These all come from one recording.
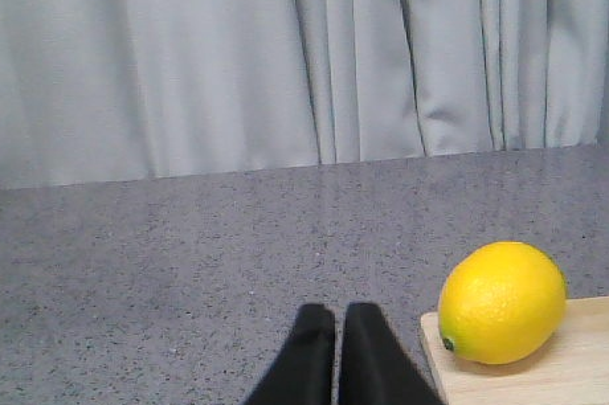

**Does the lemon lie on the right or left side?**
right

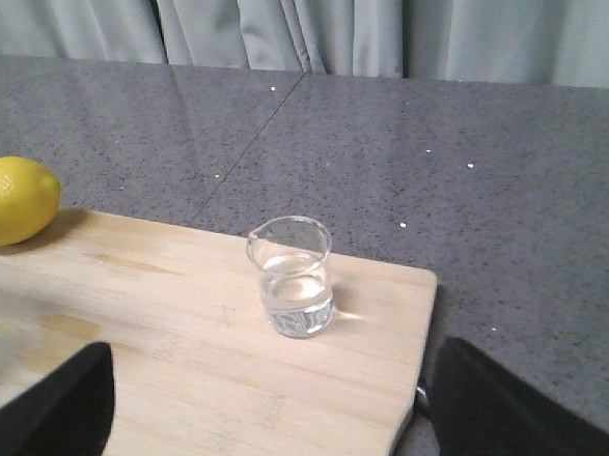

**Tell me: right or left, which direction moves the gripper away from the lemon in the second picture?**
right

